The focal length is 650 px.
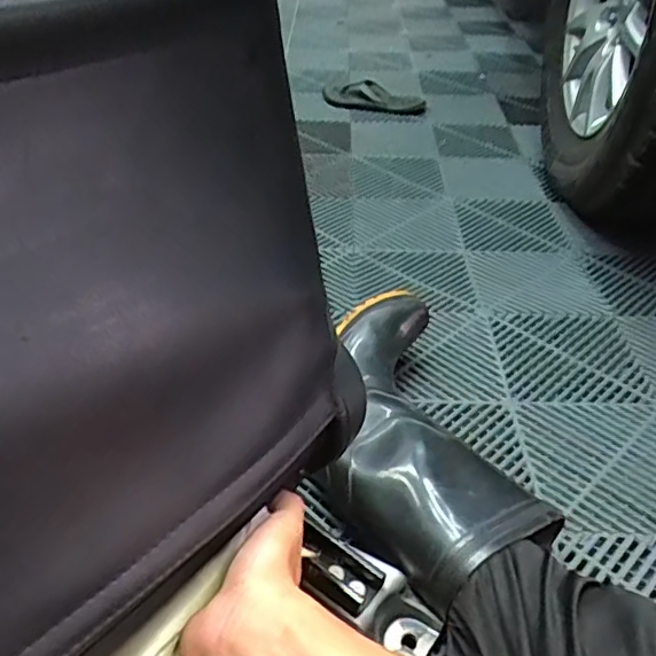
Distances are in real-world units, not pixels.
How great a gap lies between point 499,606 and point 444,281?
1.980 feet

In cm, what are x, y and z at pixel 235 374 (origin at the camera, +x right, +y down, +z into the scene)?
(-5.7, 2.8, 40.1)

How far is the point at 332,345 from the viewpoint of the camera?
1.554 feet

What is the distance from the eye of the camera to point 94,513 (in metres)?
0.337

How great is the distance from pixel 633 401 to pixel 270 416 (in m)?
0.594

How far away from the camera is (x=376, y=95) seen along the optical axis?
5.252 feet

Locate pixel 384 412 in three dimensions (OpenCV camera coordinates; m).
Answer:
(0.063, 0.093, 0.726)

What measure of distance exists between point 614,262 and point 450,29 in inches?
45.97

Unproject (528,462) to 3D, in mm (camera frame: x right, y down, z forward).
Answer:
(233, 157, 761)

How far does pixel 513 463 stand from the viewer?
76.3 centimetres

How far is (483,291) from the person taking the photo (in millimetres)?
1010

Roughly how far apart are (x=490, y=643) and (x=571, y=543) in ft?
0.673

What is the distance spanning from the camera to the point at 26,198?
0.297 m

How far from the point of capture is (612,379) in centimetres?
87.1

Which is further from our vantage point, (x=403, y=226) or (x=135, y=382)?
(x=403, y=226)

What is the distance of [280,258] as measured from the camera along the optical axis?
43.6 centimetres

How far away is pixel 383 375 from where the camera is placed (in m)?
0.768

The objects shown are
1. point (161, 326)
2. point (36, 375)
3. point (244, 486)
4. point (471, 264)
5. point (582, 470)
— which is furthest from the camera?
point (471, 264)

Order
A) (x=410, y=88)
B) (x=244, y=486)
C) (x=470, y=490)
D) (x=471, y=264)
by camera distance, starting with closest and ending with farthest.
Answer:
(x=244, y=486)
(x=470, y=490)
(x=471, y=264)
(x=410, y=88)

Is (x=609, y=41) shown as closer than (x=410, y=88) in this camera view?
Yes

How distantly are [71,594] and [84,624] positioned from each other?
19mm

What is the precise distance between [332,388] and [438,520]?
0.210 meters

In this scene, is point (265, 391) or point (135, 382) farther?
point (265, 391)
